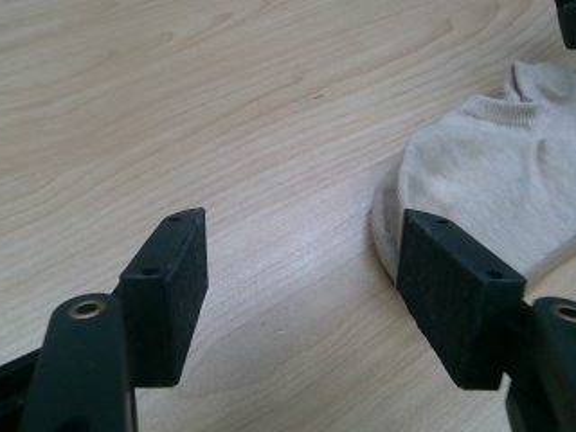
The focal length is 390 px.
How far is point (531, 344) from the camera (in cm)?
6.3
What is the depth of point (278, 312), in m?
0.163
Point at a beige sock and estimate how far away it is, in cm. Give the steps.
Pixel: (524, 166)
Endpoints: (442, 118), (572, 247)
Span in pixels = √((572 − 442)² + (247 − 118)²) = 183 px
Real span ≈ 8.5 cm
Distance = focal length × real span ÷ span in pixels = 390 × 8.5 ÷ 183 = 18.1 cm
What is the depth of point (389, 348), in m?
0.155
